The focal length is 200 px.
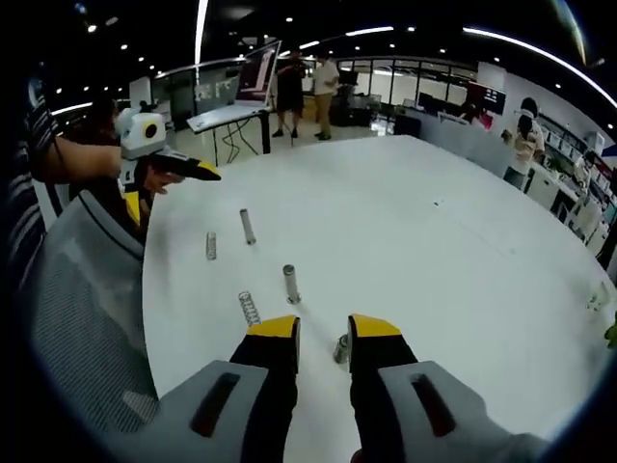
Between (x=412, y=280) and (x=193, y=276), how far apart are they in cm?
31.0

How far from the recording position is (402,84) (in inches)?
153.55

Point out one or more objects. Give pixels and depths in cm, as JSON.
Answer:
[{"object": "sprung pin", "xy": [341, 349], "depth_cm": 15.5}]

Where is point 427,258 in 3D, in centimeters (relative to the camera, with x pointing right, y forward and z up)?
(17.3, 28.4, -4.7)

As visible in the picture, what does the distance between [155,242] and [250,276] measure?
0.227 metres

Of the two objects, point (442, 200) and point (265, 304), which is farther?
point (442, 200)

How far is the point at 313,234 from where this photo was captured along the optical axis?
32.9cm

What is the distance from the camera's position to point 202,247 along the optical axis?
0.301 meters

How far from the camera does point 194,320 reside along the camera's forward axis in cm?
19.9

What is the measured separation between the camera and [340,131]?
12.646 ft

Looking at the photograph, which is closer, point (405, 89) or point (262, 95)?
point (262, 95)

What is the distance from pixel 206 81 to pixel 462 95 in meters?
6.092

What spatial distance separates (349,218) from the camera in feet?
1.197

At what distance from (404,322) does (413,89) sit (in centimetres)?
559.4

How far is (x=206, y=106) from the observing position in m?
3.909

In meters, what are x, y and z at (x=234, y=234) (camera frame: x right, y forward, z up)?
(-0.138, 0.327, -0.010)

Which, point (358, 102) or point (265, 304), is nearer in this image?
point (265, 304)

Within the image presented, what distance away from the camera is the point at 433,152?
772mm
